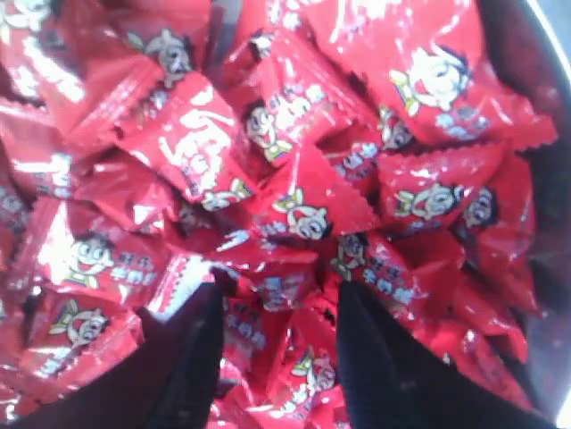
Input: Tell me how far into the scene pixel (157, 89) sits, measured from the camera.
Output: Approx. 10.7 cm
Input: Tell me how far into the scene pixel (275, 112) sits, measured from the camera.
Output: Approx. 10.9 cm
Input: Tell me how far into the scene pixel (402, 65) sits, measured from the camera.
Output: Approx. 9.4 cm
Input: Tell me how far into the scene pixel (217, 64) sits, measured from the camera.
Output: Approx. 11.3 cm
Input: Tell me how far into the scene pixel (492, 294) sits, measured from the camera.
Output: Approx. 12.3 cm
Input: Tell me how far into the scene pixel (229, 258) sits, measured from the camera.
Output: Approx. 11.8 cm
